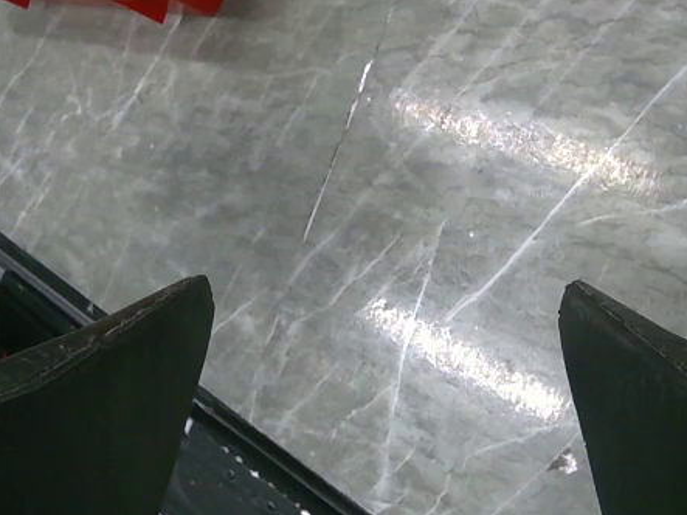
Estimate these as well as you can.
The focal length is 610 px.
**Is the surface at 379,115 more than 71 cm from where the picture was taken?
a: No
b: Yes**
a

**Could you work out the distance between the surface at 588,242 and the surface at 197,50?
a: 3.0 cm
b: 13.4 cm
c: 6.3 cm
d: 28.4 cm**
d

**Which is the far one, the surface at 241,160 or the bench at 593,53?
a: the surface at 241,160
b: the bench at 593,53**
a

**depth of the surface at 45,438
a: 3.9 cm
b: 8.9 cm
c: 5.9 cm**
b

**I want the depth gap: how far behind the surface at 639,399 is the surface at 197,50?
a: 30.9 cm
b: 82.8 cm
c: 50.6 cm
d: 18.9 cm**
a

